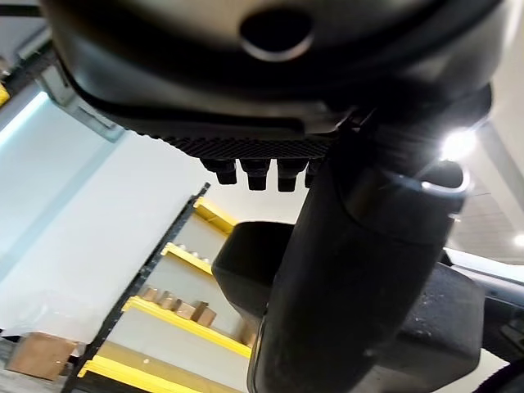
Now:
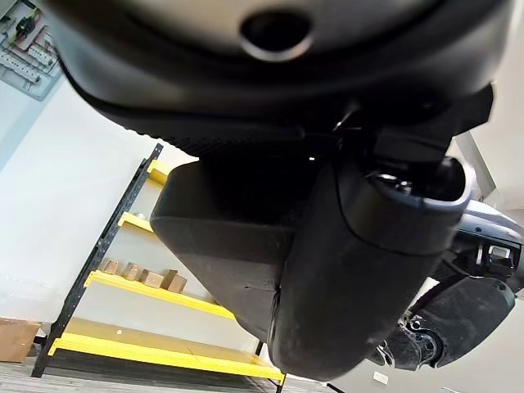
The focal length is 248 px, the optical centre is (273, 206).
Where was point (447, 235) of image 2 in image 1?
on the gripper
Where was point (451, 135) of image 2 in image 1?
on the gripper
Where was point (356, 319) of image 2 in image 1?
on the gripper
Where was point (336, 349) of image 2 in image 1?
on the gripper
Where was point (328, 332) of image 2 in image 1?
on the gripper
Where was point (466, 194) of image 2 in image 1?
on the gripper
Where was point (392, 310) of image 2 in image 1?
on the gripper
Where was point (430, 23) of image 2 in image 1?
on the gripper
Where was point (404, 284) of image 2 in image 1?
on the gripper
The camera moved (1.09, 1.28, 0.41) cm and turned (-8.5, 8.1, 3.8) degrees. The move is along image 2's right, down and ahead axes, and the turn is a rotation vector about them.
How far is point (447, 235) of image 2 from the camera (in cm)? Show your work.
Match in image 1: it moves with the camera, so can't triangulate
Depth ≈ 5.9 cm
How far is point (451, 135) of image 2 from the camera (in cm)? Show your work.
Match in image 1: it moves with the camera, so can't triangulate
Depth ≈ 5.7 cm
